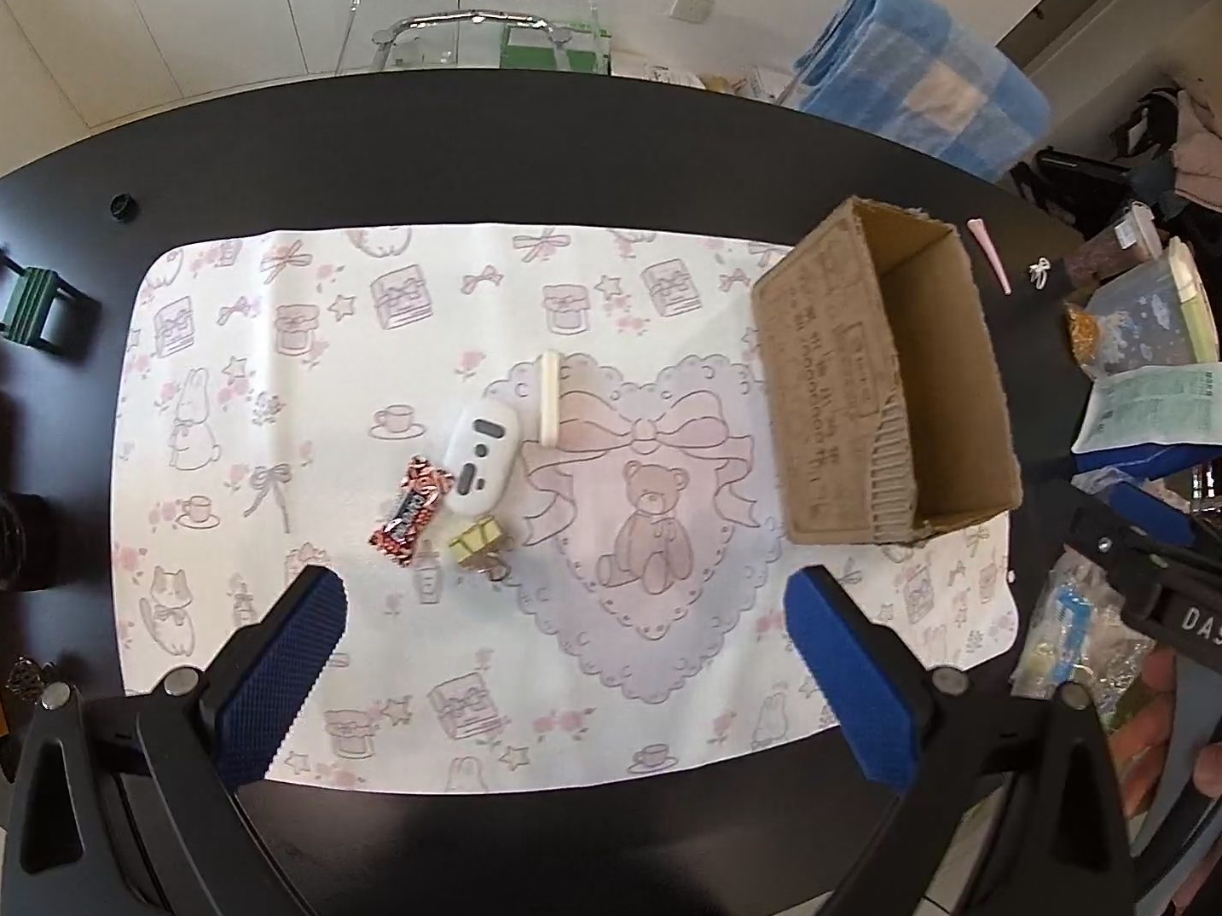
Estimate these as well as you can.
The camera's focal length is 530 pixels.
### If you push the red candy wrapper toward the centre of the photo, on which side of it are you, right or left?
Left.

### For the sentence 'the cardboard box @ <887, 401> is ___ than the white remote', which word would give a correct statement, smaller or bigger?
Bigger.

